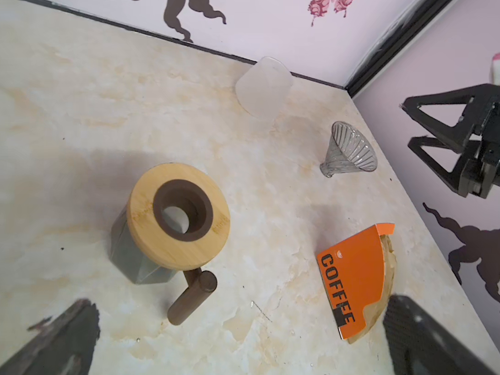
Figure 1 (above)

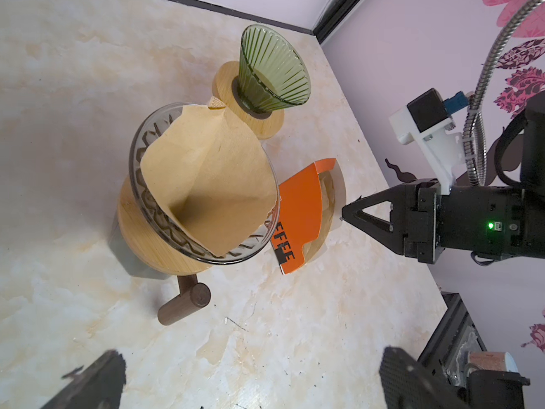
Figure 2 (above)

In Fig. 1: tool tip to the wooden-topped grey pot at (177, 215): 22.8 cm
